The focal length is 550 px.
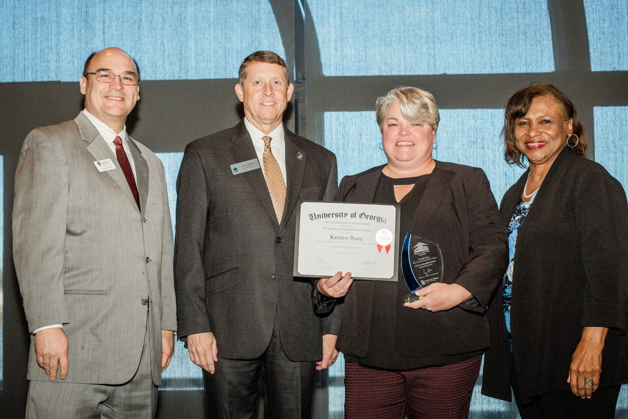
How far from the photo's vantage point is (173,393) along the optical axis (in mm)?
3152

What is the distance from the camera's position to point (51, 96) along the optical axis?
129 inches

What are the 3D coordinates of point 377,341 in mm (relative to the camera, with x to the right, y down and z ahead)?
(235, 488, 2026)

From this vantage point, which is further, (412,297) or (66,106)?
(66,106)

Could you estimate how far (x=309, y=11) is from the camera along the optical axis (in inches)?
127

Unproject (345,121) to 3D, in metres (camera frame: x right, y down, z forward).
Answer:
(0.18, -0.51, 3.21)

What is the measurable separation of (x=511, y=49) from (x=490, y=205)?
60.0 inches

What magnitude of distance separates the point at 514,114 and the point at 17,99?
2.74 meters

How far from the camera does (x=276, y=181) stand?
90.2 inches

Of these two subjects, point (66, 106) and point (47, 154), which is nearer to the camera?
point (47, 154)

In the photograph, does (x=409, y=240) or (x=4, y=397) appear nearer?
(x=409, y=240)

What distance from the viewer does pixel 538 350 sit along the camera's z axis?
6.73ft

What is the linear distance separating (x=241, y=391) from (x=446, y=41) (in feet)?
7.44

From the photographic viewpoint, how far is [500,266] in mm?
2001

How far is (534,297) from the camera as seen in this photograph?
6.78ft

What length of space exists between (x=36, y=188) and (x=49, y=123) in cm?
140

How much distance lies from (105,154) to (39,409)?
3.21 feet

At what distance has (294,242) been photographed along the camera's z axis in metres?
2.18

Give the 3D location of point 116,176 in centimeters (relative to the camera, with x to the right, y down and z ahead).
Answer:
(-76, -13, 216)

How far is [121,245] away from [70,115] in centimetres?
152

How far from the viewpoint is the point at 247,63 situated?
7.70 feet
